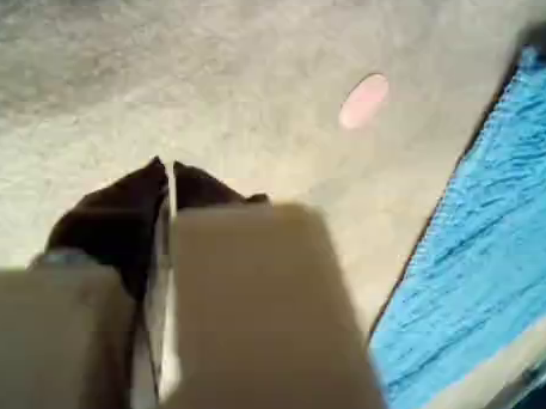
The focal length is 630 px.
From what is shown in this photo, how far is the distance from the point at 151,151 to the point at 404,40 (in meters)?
0.051

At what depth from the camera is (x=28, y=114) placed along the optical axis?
0.250 feet

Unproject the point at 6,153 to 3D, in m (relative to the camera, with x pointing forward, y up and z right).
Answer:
(0.078, 0.006, -0.034)

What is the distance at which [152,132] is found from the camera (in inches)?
3.58

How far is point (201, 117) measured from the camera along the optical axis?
0.095m

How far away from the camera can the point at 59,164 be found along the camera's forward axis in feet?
0.277

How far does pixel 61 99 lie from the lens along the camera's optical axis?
0.078 m

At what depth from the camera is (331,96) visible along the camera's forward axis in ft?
0.366

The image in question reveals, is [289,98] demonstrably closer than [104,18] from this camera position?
No

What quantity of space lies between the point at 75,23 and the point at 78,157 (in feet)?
0.067

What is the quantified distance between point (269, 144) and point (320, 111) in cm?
1.1

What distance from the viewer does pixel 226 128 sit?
0.100 meters

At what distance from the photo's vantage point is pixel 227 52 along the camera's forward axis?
8.9cm

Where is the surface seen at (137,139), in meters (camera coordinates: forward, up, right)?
(0.090, 0.009, -0.019)

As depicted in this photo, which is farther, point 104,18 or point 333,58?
point 333,58

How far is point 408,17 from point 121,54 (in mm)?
54

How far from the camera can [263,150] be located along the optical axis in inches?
4.35

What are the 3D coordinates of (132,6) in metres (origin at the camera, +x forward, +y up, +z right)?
(0.075, 0.024, -0.017)

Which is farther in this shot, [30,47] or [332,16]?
[332,16]

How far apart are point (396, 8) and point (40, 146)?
0.062 metres
